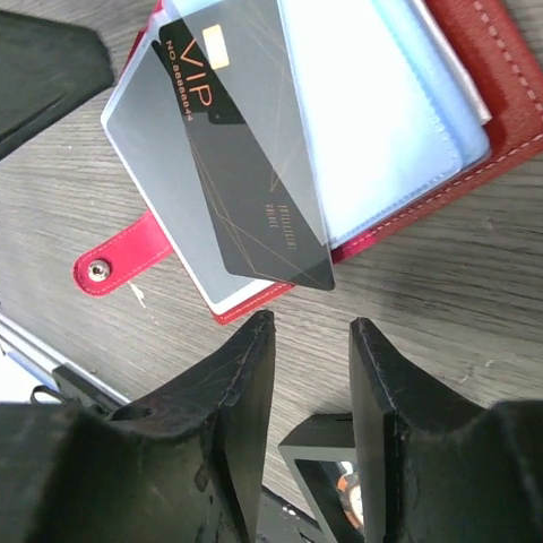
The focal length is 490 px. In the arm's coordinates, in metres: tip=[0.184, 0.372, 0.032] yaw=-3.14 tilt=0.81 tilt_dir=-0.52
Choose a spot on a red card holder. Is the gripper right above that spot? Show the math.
Red card holder: pixel (526, 129)
Where the gripper would land: (351, 303)
Error right in the picture ≈ 0.047 m
Error up in the picture ≈ 0.065 m
Picture right, in the arm's axes = (cos(yaw), sin(yaw)) = (cos(-3.14), sin(-3.14)) = (-1.000, -0.002)
Picture up, in the arm's axes = (-sin(yaw), cos(yaw)) = (0.002, -1.000)
Move = error right * picture right + error up * picture up = 0.047 * (-1.000, -0.002) + 0.065 * (0.002, -1.000) = (-0.047, -0.065) m
New position = tip + move = (0.184, 0.372) + (-0.047, -0.065) = (0.137, 0.307) m
Length of the move = sqrt((-0.047)^2 + (-0.065)^2) = 0.080 m
Lined up (within 0.02 m)? 0.080 >= 0.02, so no
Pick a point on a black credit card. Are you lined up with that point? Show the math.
Black credit card: pixel (220, 48)
Where the gripper would land: (351, 303)
Error right in the picture ≈ -0.038 m
Error up in the picture ≈ 0.076 m
Picture right, in the arm's axes = (cos(yaw), sin(yaw)) = (cos(-3.14), sin(-3.14)) = (-1.000, -0.002)
Picture up, in the arm's axes = (-sin(yaw), cos(yaw)) = (0.002, -1.000)
Move = error right * picture right + error up * picture up = -0.038 * (-1.000, -0.002) + 0.076 * (0.002, -1.000) = (0.038, -0.076) m
New position = tip + move = (0.184, 0.372) + (0.038, -0.076) = (0.222, 0.296) m
Length of the move = sqrt(0.038^2 + (-0.076)^2) = 0.085 m
Lined up (within 0.02 m)? 0.085 >= 0.02, so no
